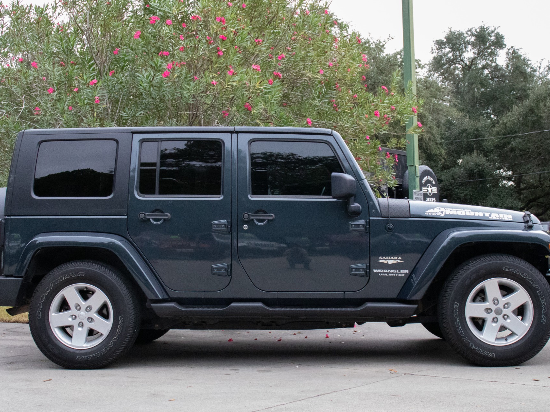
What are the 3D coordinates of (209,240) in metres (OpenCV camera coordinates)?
(-0.56, 0.30, 5.34)

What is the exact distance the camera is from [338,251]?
5.30m

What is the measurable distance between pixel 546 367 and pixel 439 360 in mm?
915

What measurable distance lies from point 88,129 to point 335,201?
2289 mm

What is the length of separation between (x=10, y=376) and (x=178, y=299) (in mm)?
1490

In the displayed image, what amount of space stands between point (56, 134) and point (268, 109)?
8.84ft

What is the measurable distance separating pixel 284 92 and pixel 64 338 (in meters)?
4.77

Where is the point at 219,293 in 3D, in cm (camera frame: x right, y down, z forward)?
(-47, 75, 534)

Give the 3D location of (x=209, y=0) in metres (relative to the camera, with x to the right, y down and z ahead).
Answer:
(-0.77, -2.44, 7.40)

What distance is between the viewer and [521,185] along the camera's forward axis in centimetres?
3668

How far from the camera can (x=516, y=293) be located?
5.25m

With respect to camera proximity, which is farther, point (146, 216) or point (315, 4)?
point (315, 4)

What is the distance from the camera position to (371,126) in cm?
855

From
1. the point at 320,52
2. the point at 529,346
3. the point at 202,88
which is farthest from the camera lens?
the point at 320,52

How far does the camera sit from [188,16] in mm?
7666

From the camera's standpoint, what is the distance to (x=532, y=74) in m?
42.2

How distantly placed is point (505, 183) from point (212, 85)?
32.6 metres

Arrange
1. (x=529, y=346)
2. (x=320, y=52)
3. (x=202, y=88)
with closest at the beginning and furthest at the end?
(x=529, y=346) → (x=202, y=88) → (x=320, y=52)

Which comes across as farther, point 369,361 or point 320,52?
point 320,52

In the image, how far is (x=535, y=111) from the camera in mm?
31538

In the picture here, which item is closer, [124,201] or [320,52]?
[124,201]

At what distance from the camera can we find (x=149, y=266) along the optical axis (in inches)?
211

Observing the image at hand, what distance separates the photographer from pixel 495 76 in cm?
4564
